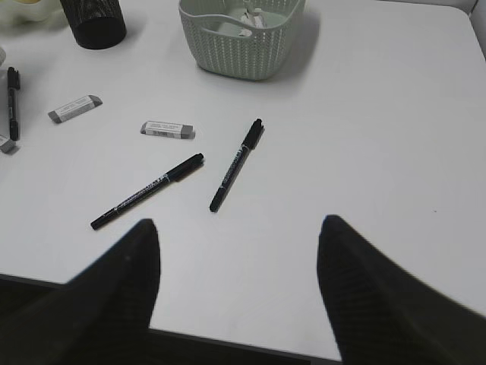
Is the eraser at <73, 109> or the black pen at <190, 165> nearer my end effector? black pen
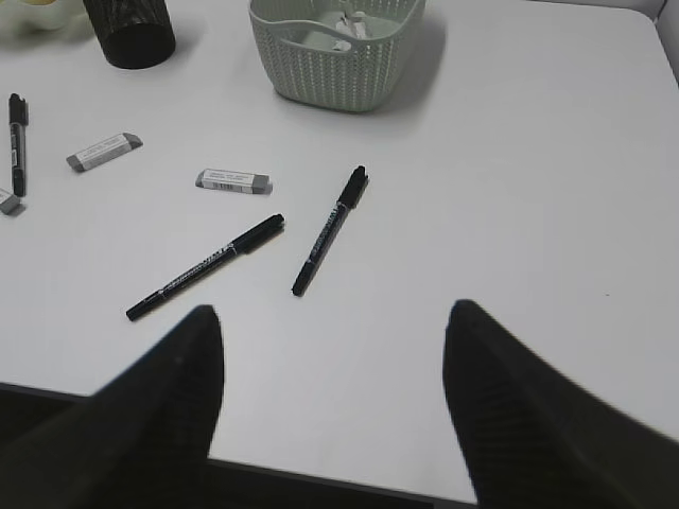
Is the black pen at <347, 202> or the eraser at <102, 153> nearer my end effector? black pen
